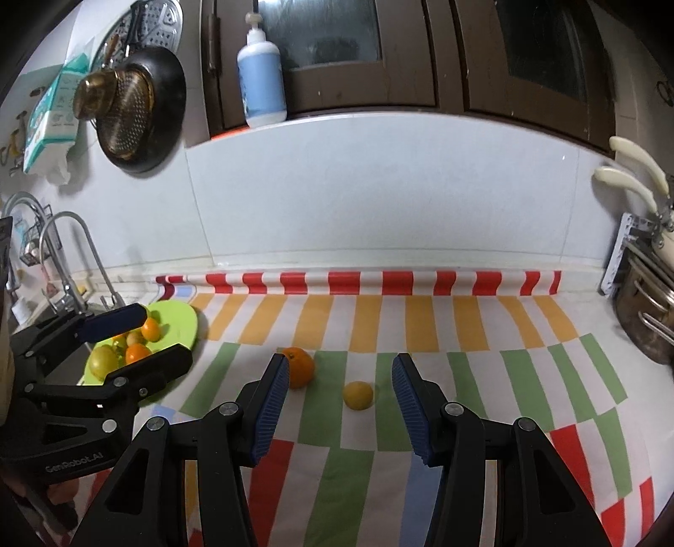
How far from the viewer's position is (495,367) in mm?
239

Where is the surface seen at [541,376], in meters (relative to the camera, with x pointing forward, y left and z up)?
(0.214, -0.224, -0.097)

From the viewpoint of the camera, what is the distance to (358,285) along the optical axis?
36.7cm

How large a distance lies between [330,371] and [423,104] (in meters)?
0.377

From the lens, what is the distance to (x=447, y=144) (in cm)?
26.5

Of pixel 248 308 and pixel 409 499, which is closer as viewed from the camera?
pixel 409 499

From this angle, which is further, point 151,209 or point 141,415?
point 151,209

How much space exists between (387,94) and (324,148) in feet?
0.444

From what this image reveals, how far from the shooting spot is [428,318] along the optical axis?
32.0 cm

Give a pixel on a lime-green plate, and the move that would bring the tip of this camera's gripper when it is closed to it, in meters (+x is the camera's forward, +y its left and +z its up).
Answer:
(181,321), offset (0.206, 0.239, -0.011)

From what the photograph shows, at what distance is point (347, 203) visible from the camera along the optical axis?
32.9 centimetres

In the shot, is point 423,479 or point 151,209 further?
point 151,209

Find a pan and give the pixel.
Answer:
(139, 114)

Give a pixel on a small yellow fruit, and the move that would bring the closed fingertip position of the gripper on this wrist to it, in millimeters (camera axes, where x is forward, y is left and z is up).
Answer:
(357, 394), offset (87, -14, -57)

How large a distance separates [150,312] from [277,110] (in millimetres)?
375

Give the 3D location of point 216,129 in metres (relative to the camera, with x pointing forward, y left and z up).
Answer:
(0.339, 0.208, 0.268)

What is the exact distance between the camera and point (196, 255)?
406 mm

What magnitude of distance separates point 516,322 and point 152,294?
2.126 feet

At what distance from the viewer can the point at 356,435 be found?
20.1 centimetres

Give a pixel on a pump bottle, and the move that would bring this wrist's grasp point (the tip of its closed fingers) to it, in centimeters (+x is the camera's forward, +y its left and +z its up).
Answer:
[261, 80], offset (11.7, 10.4, 31.0)

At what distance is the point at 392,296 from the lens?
1.197ft
